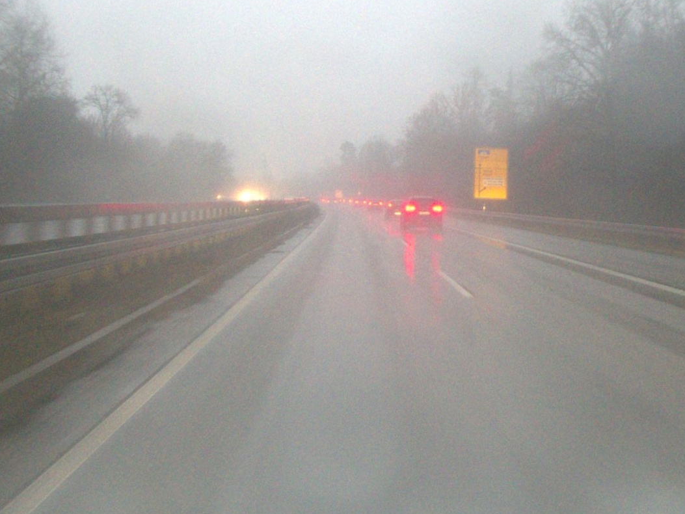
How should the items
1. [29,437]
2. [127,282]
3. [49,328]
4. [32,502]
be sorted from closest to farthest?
1. [32,502]
2. [29,437]
3. [49,328]
4. [127,282]

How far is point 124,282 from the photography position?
16.6 m

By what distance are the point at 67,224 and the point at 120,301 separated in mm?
1522

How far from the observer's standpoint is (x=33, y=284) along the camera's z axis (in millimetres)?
12739

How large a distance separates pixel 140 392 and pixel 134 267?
1033 cm

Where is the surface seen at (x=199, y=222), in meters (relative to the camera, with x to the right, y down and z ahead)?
(-3.53, -0.81, 26.14)

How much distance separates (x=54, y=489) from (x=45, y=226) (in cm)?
762

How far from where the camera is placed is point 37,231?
41.9 feet

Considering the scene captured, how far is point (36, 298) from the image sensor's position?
12.8 metres

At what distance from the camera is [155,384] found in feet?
28.4

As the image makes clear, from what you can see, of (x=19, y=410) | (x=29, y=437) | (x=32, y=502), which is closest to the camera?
(x=32, y=502)

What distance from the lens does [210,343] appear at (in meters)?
11.4

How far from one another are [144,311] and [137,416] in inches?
228

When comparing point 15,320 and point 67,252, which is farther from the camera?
point 67,252

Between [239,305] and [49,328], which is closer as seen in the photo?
[49,328]

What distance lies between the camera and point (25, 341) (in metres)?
10.2

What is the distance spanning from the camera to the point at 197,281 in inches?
670

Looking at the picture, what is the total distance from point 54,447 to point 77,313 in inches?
234

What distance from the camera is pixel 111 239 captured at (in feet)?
55.2

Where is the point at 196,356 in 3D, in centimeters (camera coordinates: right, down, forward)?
(-140, 91, 1024)

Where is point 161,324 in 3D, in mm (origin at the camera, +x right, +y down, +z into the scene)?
(-2231, 779, 13074)

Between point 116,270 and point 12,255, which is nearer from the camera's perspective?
point 12,255

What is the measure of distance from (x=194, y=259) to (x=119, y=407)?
1403 cm
